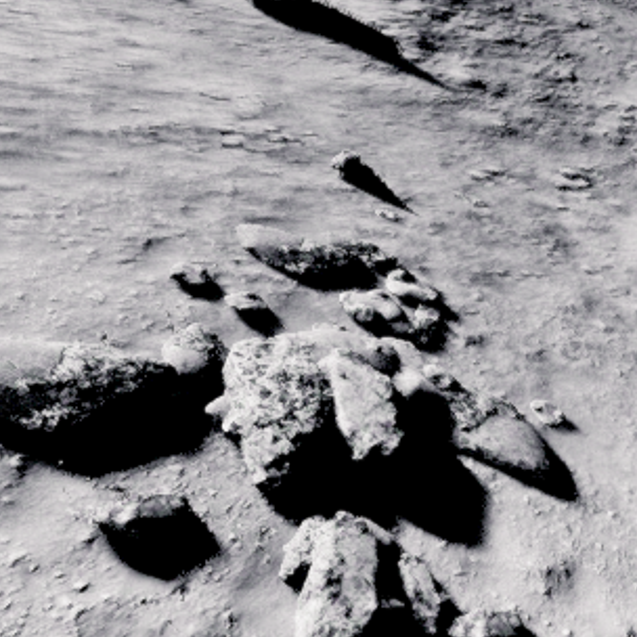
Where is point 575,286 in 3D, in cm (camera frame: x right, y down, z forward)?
(531, -68, 1315)

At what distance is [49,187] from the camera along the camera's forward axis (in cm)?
1067

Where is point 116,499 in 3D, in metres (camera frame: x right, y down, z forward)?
(-1.67, 1.52, 6.28)

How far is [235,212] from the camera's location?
459 inches

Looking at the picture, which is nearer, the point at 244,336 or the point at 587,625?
the point at 587,625

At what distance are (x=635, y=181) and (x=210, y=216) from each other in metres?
14.9

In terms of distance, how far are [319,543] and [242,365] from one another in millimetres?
2398

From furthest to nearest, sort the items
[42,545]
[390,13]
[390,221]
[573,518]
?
[390,13], [390,221], [573,518], [42,545]

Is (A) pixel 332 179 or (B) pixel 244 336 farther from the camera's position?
(A) pixel 332 179

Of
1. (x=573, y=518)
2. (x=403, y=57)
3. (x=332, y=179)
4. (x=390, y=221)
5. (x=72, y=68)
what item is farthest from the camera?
(x=403, y=57)

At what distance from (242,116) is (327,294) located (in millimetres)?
7412

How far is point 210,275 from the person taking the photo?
9.75 metres

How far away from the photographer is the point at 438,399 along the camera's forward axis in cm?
835

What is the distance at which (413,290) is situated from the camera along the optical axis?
423 inches

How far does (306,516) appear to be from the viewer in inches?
260

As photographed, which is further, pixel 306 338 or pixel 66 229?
pixel 66 229

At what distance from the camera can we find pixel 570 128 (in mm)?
22342

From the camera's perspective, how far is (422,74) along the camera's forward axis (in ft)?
75.3

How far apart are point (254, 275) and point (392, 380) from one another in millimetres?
2905

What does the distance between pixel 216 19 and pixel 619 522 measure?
2015 cm

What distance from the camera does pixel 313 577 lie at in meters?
5.70

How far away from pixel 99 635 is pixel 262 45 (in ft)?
63.2

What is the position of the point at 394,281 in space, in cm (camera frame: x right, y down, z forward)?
(131, -64, 1095)
